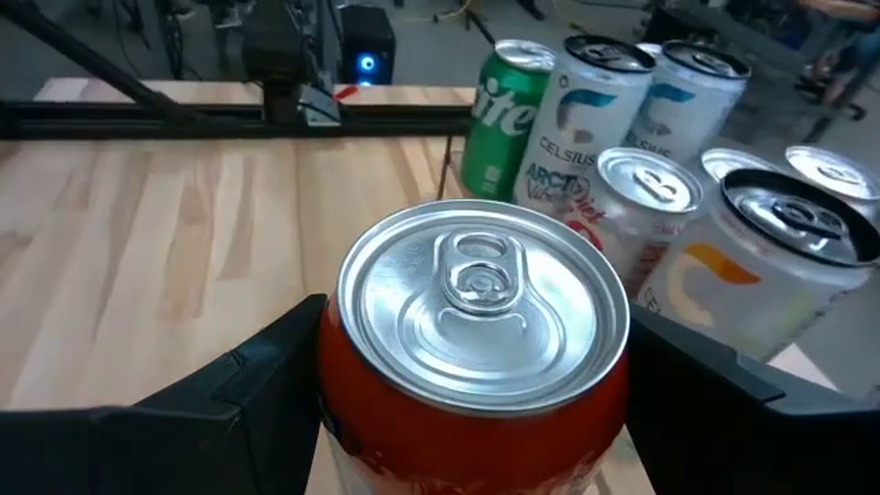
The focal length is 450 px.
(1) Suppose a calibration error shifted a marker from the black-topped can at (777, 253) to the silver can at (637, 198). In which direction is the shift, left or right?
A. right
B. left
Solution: B
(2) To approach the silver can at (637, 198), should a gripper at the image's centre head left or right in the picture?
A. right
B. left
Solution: A
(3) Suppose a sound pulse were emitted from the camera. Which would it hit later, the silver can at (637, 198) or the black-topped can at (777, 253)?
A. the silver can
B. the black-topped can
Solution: A
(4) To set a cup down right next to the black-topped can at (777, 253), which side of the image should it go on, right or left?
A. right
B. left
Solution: A
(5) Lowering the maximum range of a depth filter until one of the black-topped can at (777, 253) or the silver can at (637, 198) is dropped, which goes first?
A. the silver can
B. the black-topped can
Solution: A
